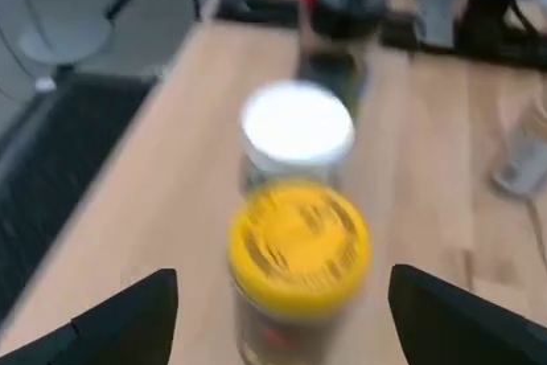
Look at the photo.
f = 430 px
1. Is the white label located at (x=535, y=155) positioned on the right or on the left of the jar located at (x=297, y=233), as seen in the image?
Right
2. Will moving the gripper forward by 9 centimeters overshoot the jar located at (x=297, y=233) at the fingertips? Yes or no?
Yes
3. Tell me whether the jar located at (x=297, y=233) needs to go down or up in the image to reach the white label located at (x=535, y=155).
Up
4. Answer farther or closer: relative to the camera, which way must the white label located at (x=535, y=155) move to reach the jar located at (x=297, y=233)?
Closer
